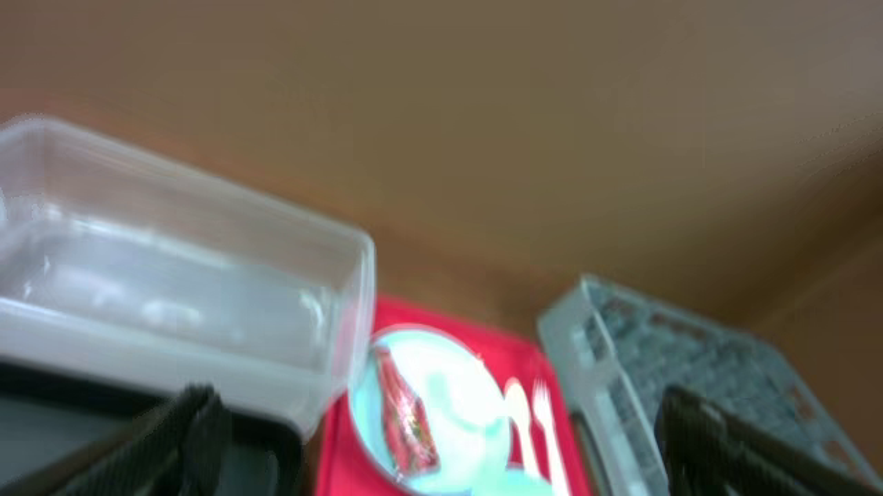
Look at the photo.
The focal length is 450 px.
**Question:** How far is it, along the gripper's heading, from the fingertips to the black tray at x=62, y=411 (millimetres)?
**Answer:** 165 mm.

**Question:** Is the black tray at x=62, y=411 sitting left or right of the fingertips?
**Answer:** Left.

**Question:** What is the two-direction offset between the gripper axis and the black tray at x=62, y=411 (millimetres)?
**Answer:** Left by 275 mm, down by 175 mm.

